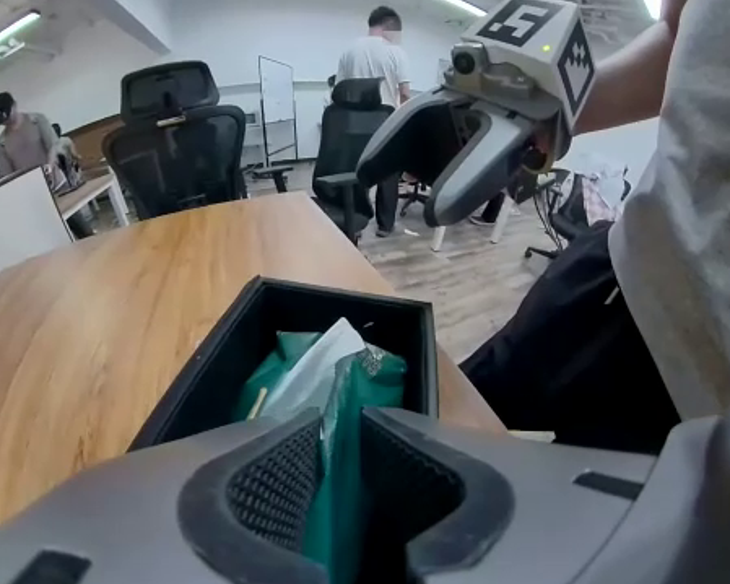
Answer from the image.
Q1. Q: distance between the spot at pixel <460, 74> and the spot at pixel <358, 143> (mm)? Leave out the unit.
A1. 1193

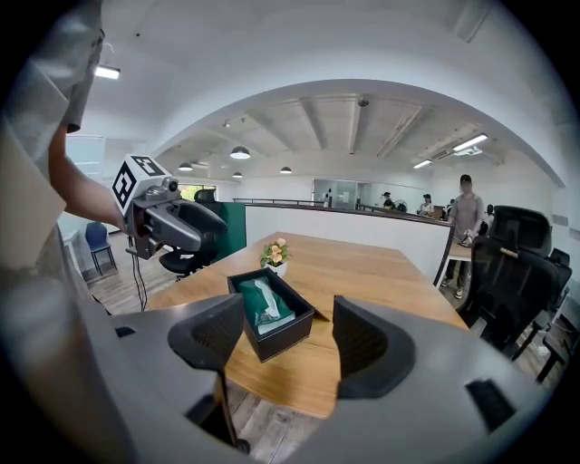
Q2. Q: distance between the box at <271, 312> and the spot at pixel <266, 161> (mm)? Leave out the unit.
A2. 6869

